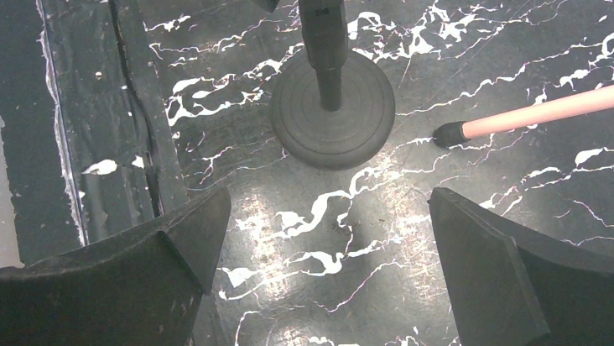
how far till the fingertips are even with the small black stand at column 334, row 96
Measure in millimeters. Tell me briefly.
I'd say 126mm.
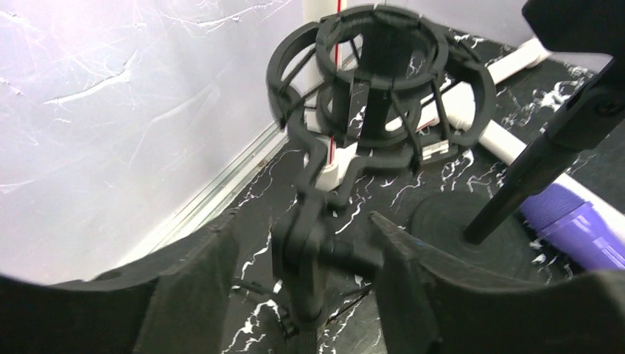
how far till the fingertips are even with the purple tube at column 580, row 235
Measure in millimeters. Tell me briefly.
I'd say 49mm.
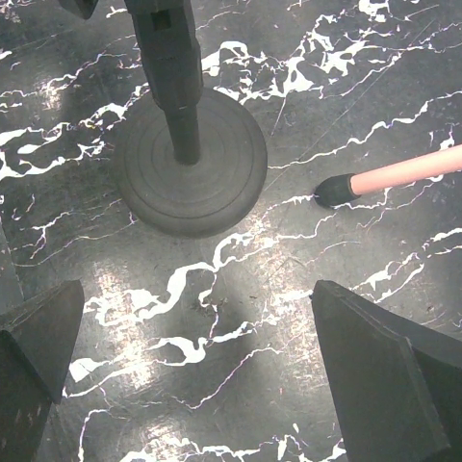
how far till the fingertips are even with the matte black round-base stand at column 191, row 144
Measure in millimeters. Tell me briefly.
I'd say 128mm.
